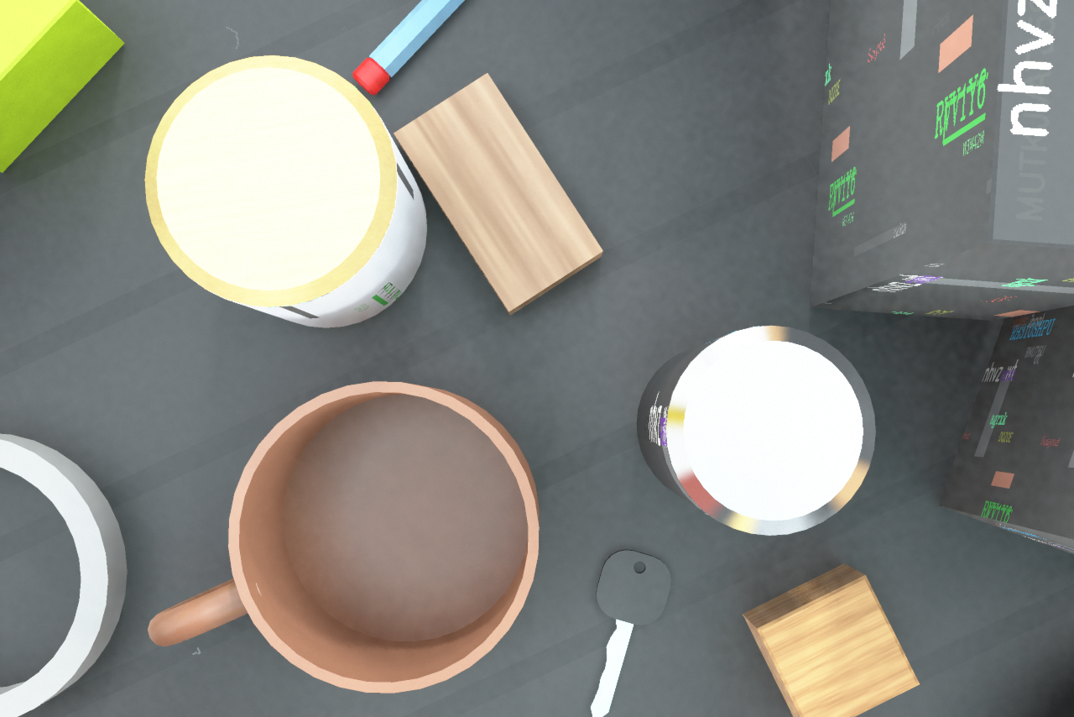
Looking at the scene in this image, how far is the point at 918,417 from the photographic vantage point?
0.544 metres

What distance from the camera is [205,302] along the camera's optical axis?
0.545 metres

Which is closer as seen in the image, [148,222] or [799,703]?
[799,703]

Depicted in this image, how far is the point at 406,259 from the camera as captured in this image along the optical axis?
49.9 centimetres

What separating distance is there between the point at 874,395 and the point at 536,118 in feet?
0.478

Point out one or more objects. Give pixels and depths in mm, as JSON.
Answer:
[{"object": "key", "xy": [628, 609], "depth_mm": 539}, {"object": "mug", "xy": [377, 539], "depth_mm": 539}]

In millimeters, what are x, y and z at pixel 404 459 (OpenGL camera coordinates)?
(-44, -33, -540)

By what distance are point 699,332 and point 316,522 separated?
0.141 m

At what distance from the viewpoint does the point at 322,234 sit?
42.3 centimetres

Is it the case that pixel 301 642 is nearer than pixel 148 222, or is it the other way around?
pixel 301 642

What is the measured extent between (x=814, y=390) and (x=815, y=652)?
0.414 feet

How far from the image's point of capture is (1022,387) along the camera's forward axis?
495mm

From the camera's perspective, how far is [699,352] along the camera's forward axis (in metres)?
0.420

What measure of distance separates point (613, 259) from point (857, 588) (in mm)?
133

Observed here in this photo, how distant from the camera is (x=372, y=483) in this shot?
0.539 m

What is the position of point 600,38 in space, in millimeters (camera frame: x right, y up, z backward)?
(21, 107, -548)

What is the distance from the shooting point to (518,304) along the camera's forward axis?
1.719ft

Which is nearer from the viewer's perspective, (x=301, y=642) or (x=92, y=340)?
(x=301, y=642)
